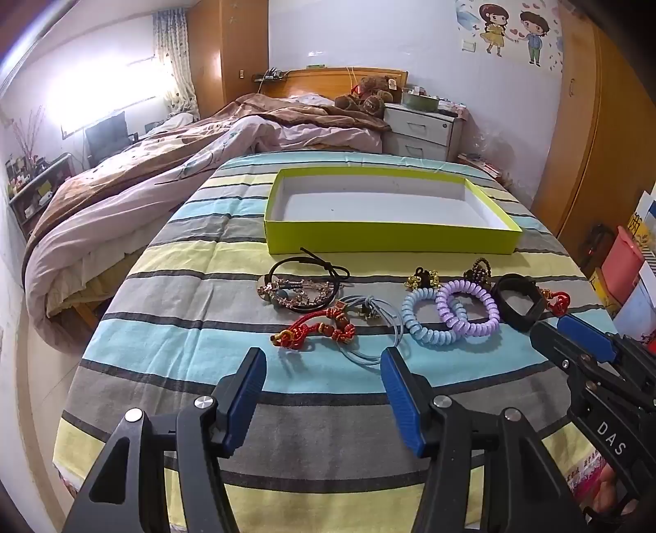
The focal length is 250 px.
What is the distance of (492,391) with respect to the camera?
130 mm

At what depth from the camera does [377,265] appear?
0.219 meters

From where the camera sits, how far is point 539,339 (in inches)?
4.51

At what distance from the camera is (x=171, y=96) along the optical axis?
171.4 centimetres

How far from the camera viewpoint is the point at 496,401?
0.124 m

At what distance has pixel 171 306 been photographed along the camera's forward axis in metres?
0.177

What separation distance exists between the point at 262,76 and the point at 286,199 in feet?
8.036

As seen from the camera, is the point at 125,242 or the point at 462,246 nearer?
the point at 462,246

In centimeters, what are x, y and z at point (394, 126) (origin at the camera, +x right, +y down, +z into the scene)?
(38.2, -88.8, 114.6)

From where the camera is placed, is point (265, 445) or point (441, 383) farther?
point (441, 383)

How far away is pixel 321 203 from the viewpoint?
0.296m

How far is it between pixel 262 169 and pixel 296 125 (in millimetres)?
748

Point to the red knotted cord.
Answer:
(314,328)

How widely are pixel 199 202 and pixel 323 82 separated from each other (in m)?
1.990

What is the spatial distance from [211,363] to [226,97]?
8.315 ft

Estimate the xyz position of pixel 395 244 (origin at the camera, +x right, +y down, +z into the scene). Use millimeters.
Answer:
(65, -39, 224)

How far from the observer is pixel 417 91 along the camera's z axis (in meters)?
1.240

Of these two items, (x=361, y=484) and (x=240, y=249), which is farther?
(x=240, y=249)
